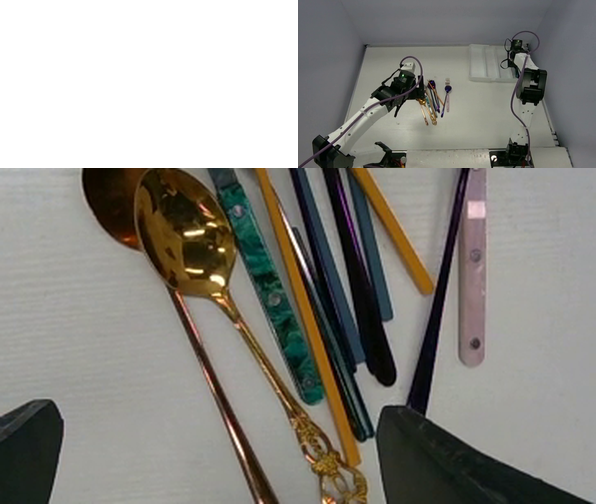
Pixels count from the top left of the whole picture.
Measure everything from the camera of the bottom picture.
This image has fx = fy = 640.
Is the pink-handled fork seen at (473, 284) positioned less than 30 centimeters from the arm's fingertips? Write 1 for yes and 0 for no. 1
